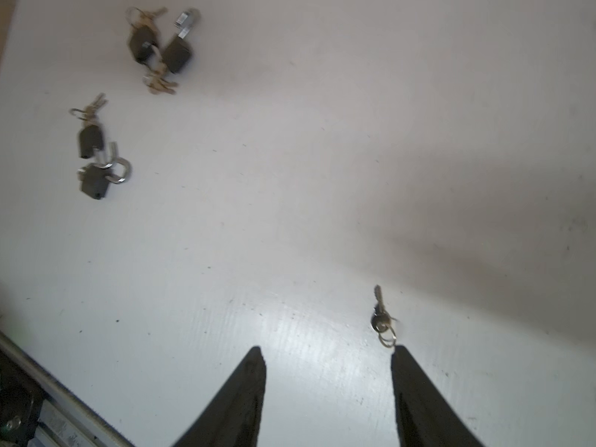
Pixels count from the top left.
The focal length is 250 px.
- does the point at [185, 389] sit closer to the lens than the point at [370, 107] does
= Nope.
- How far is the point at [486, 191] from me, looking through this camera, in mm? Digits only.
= 154
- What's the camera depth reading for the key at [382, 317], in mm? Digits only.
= 178
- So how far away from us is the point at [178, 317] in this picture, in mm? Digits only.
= 265
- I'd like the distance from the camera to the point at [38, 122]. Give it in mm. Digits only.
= 414
